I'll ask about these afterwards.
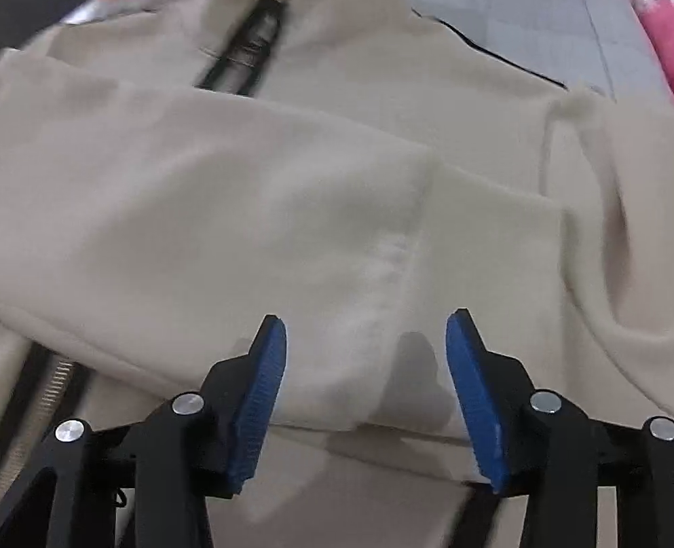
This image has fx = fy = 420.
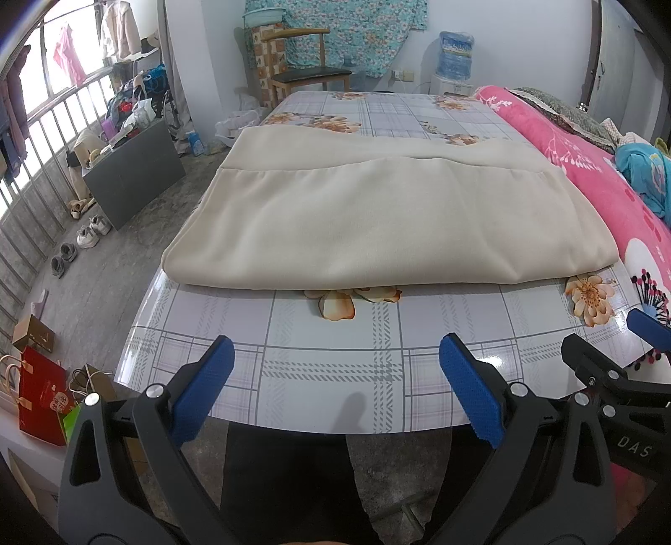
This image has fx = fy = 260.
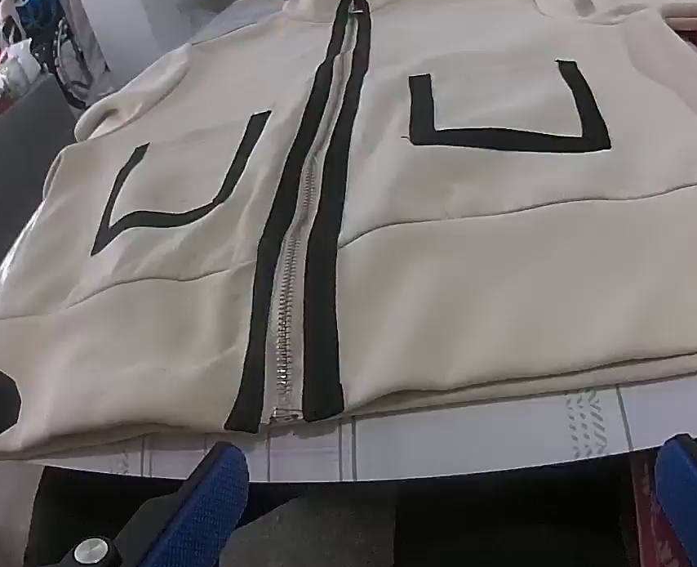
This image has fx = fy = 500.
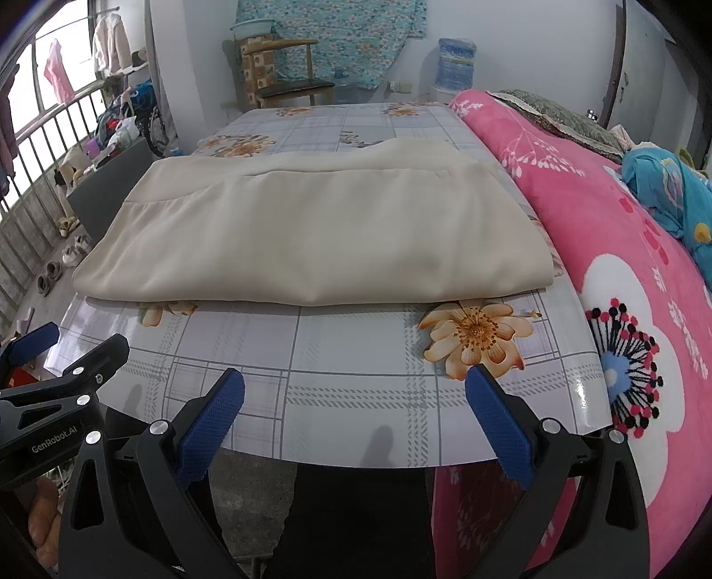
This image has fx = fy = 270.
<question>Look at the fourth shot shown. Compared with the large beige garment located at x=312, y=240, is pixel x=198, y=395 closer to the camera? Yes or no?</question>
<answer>Yes</answer>
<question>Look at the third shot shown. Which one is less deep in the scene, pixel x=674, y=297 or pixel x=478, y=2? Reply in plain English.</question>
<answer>When pixel x=674, y=297 and pixel x=478, y=2 are compared by distance to the camera, the closer is pixel x=674, y=297.</answer>
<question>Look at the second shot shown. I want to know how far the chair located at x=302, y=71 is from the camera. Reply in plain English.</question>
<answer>From where the picture was taken, the chair located at x=302, y=71 is about 1.244 meters away.</answer>
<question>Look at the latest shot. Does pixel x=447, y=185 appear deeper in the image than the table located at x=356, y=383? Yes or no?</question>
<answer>Yes</answer>
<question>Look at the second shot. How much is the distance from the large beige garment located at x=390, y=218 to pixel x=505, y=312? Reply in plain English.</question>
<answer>The distance from the large beige garment located at x=390, y=218 to pixel x=505, y=312 is 0.129 meters.</answer>
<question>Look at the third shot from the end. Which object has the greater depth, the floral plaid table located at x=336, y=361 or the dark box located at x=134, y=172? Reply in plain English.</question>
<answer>In terms of distance to the camera, between the floral plaid table located at x=336, y=361 and the dark box located at x=134, y=172 the larger belongs to the dark box.</answer>
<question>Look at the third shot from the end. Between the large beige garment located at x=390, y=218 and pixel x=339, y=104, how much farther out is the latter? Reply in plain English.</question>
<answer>The additional distance from the camera to pixel x=339, y=104, beyond the large beige garment located at x=390, y=218, is 0.326 meters.</answer>
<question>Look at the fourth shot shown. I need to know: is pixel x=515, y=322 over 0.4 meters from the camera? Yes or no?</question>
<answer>No</answer>
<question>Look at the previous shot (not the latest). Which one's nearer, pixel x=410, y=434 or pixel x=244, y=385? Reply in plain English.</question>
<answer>The nearer to the camera, of pixel x=410, y=434 and pixel x=244, y=385, is pixel x=410, y=434.</answer>
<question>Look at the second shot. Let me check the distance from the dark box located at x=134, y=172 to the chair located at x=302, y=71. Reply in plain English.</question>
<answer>A straight line from the dark box located at x=134, y=172 to the chair located at x=302, y=71 would be 1.148 meters long.</answer>
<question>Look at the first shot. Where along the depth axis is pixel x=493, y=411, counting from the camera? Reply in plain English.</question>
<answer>Looking through the camera, pixel x=493, y=411 is about 0.079 meters away.</answer>
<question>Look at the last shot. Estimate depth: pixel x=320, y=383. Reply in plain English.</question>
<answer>Seen from the camera, pixel x=320, y=383 lies at a depth of 0.174 meters.</answer>
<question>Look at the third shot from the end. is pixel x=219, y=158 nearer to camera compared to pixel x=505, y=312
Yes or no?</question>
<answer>No</answer>
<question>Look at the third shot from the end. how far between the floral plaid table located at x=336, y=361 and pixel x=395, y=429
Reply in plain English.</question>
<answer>Between the floral plaid table located at x=336, y=361 and pixel x=395, y=429, the distance is 0.064 meters.</answer>
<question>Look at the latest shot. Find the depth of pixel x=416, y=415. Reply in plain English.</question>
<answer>From where the picture was taken, pixel x=416, y=415 is about 0.159 meters away.</answer>
